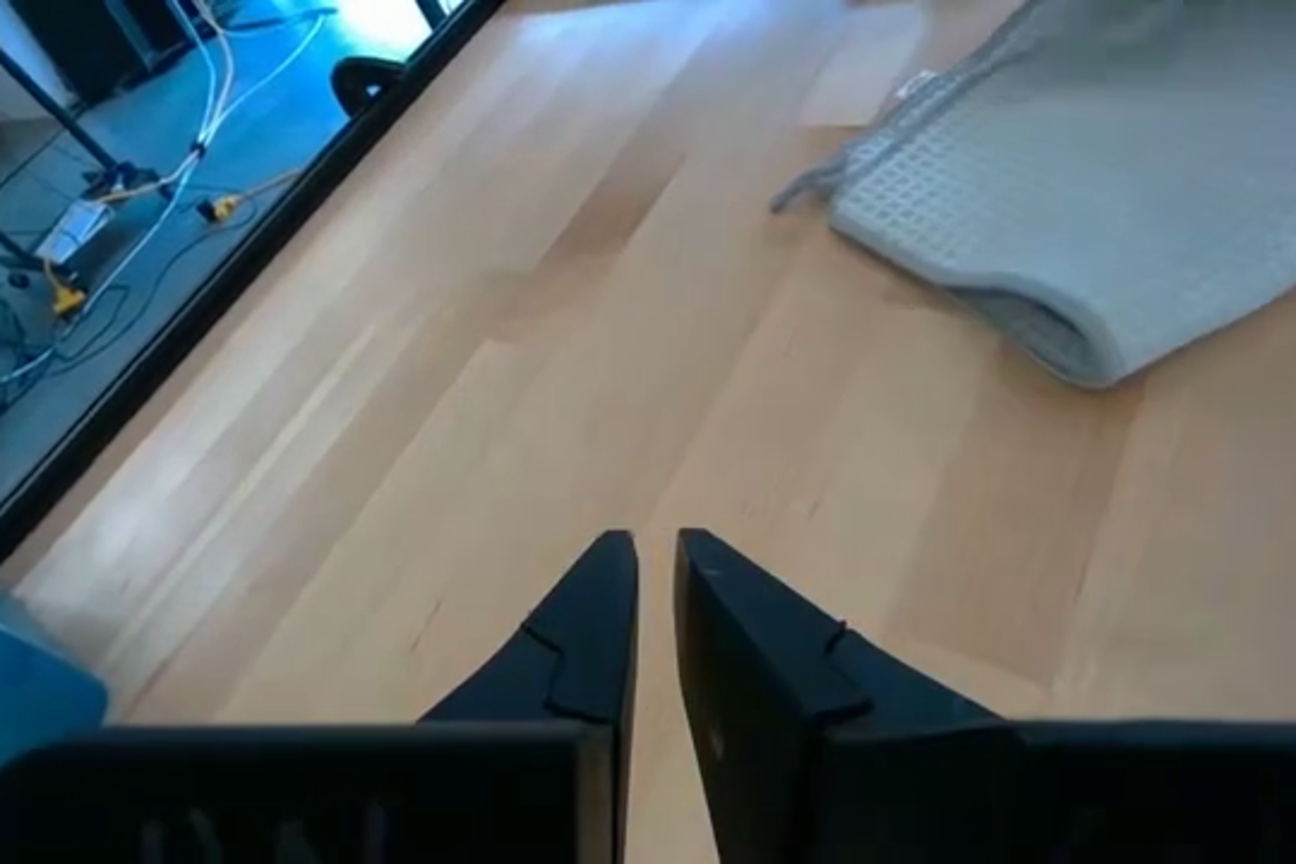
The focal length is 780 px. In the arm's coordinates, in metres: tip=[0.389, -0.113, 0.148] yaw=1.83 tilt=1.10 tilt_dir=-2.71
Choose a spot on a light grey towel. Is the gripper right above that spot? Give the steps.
Light grey towel: at (1093, 181)
Spot straight below the gripper: (792, 846)
Gap right in the image: about 0.166 m
Gap up in the image: about 0.228 m
Image right, in the arm's axes = (cos(yaw), sin(yaw)) = (cos(1.83), sin(1.83)) = (-0.256, 0.967)
Image up, in the arm's axes = (-sin(yaw), cos(yaw)) = (-0.967, -0.256)
Move = gap right * image right + gap up * image up = 0.166 * (-0.256, 0.967) + 0.228 * (-0.967, -0.256) = (-0.263, 0.102) m
Goal = tip + move = (0.389, -0.113) + (-0.263, 0.102) = (0.126, -0.011) m
Length of the move = sqrt((-0.263)^2 + 0.102^2) = 0.282 m
Lined up (within 0.02 m)? 0.282 >= 0.02, so no
